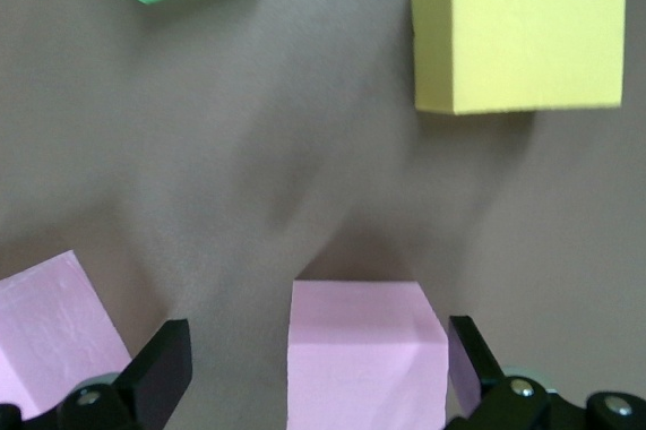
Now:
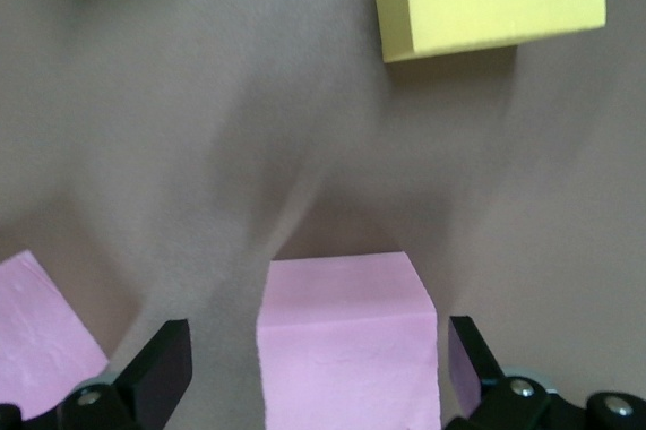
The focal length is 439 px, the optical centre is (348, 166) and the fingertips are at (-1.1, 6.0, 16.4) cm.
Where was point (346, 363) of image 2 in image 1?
[364, 383]
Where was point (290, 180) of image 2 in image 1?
[319, 207]
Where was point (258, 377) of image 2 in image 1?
[279, 388]
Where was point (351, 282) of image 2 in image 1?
[369, 308]
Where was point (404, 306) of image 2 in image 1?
[418, 335]
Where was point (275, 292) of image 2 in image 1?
[300, 311]
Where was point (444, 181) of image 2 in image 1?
[458, 220]
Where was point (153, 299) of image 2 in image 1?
[180, 305]
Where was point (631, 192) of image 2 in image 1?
[630, 247]
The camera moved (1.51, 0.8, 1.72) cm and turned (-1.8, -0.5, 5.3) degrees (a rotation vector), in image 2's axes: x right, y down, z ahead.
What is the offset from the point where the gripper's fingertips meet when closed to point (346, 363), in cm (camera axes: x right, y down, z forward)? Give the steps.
In image 1: (364, 383)
Lens distortion: small
With the camera's turn undone = (364, 383) rotated by (1.8, 0.5, -5.3) degrees = (387, 364)
Parallax in x = 387 - 346 = 41 px
Pixels from centre = 387 - 348 = 39 px
Depth = (focal length * move right - pixels from centre * move ahead) / parallax = (439 * 1.51 - 39 * 1.72) / 41 = (662.89 - 67.08) / 41 = 595.81 / 41 = 14.5 cm
Right of the camera = (x - centre x) * depth / focal length = (346 - 348) * 14.5 / 439 = -0.1 cm
Down from the camera = (y - centre y) * depth / focal length = (363 - 166) * 14.5 / 439 = 6.5 cm
Offset = (right, down, depth) - fingertips = (-0.1, 6.5, 14.5) - (-1.1, 6.0, 16.4) = (1.0, 0.5, -1.9) cm
Would closing now pinch that exact spot? yes
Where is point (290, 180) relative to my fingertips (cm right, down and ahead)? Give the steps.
In image 1: (319, 207)
Lens distortion: small
With the camera's turn undone = (319, 207) rotated by (1.8, 0.5, -5.3) degrees = (326, 195)
Parallax in x = 326 - 290 = 36 px
Pixels from centre = 326 - 348 = -22 px
Depth = (focal length * move right - pixels from centre * move ahead) / parallax = (439 * 1.51 - (-22) * 1.72) / 36 = (662.89 - (-37.84)) / 36 = 700.73 / 36 = 19.5 cm
Right of the camera = (x - centre x) * depth / focal length = (290 - 348) * 19.5 / 439 = -2.6 cm
Down from the camera = (y - centre y) * depth / focal length = (180 - 166) * 19.5 / 439 = 0.6 cm
Offset = (right, down, depth) - fingertips = (-2.6, 0.6, 19.5) - (-1.1, 6.0, 16.4) = (-1.5, -5.4, 3.1) cm
Would closing now pinch that exact spot? no
